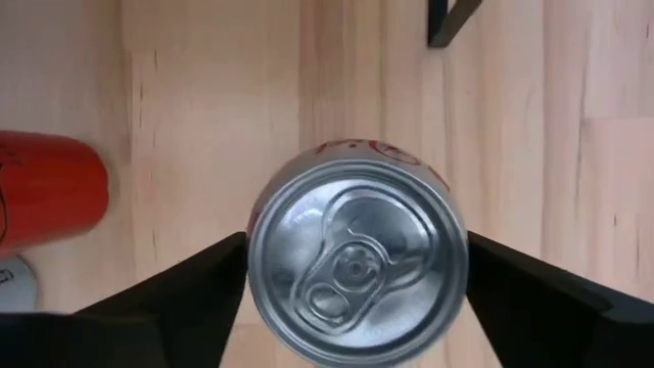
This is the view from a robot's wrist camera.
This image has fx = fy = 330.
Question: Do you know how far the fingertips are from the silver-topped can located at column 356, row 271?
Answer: The distance from the fingertips to the silver-topped can located at column 356, row 271 is 0.020 m.

